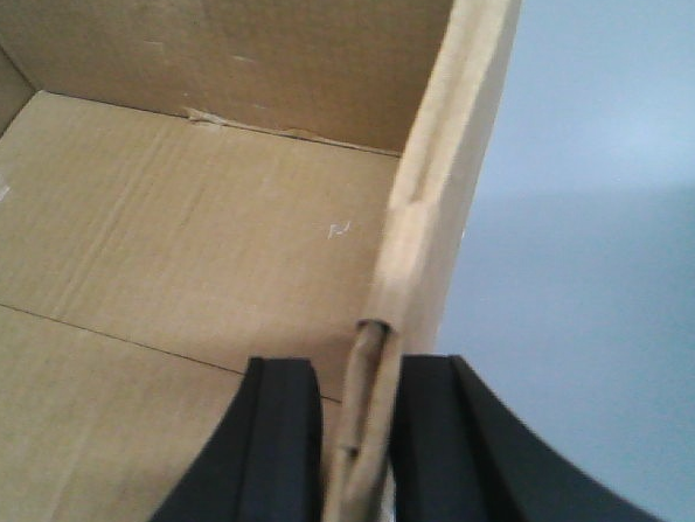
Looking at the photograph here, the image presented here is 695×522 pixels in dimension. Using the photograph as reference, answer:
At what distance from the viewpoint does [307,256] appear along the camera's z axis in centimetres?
31.2

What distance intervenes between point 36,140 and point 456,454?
1.223 feet

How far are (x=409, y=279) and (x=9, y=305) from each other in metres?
0.306

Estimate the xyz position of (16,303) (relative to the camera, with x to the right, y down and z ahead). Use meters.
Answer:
(-0.181, 0.023, 0.322)

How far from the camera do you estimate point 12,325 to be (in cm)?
31.5

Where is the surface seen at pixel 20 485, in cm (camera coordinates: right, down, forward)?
(-15.3, 10.5, 27.7)

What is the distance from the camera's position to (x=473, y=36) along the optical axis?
3.81 inches

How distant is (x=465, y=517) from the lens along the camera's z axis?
0.075m

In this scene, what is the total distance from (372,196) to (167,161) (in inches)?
5.05

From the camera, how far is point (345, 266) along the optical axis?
0.307 m

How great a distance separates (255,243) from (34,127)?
179mm

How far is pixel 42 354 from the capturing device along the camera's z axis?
1.004 feet

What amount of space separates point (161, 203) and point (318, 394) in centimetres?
26.3

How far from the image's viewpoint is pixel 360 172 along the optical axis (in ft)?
1.084

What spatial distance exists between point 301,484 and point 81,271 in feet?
0.947

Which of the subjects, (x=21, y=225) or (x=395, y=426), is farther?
(x=21, y=225)

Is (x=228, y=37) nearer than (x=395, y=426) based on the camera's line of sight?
No

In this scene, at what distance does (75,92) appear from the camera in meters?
0.376

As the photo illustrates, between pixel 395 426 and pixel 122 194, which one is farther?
pixel 122 194

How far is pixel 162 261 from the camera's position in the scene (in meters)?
0.322

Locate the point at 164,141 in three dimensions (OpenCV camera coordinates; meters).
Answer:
(-0.114, -0.074, 0.359)
